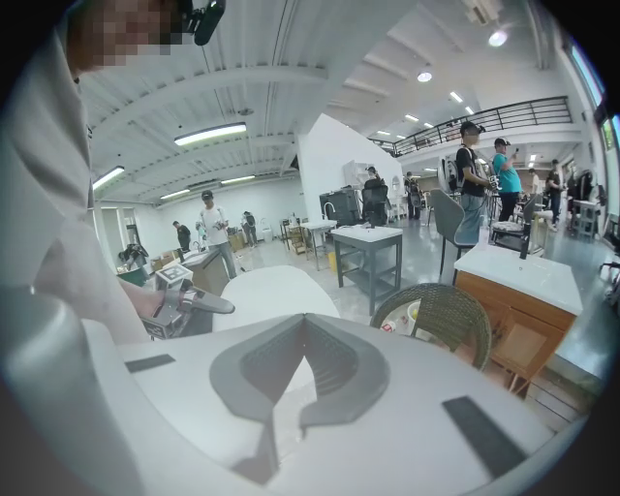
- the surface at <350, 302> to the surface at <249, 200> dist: 16.9 ft
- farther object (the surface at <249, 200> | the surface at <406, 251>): the surface at <249, 200>
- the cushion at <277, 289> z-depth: 1.2 ft
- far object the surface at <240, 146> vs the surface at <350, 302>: the surface at <240, 146>
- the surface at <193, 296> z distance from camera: 0.8 ft
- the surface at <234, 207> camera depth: 16.9 ft
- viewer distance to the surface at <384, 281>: 5.1 ft
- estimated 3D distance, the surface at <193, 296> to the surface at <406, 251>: 9.5 ft
